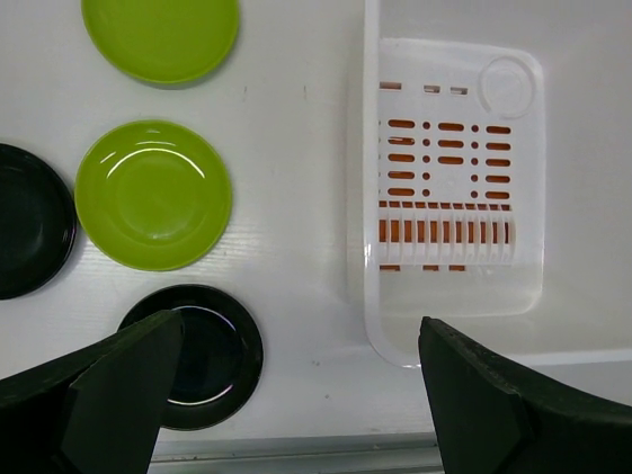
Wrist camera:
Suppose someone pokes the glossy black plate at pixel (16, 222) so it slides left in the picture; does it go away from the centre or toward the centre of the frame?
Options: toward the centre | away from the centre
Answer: away from the centre
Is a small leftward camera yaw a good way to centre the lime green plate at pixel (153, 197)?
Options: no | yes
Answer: yes
